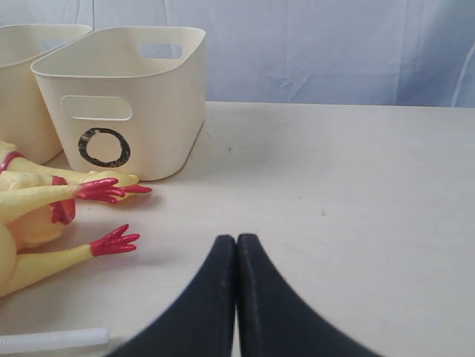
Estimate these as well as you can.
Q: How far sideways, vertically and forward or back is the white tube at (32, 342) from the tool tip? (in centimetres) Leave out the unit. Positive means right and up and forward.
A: -15.2, -15.1, 11.3
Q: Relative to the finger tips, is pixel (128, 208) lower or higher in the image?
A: higher
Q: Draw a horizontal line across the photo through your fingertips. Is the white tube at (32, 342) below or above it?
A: below
